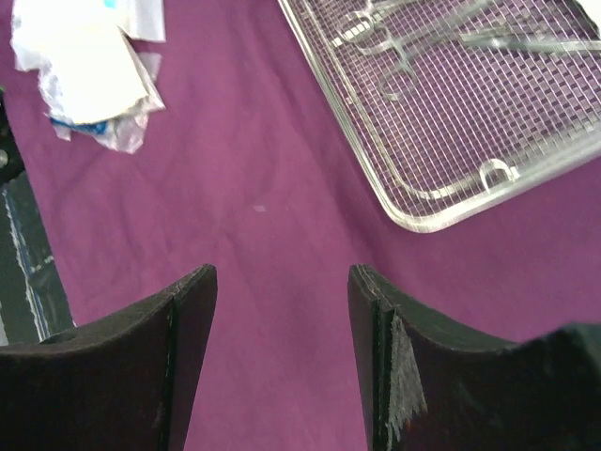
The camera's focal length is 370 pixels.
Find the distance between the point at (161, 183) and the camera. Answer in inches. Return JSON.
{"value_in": 14.0}
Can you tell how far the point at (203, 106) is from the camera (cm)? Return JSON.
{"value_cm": 34.8}
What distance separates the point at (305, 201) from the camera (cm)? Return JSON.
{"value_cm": 31.1}
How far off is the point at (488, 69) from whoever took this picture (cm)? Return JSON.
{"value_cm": 27.4}
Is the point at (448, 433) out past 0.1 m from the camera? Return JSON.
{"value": false}
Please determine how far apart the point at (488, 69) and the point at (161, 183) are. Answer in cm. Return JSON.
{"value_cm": 29.7}
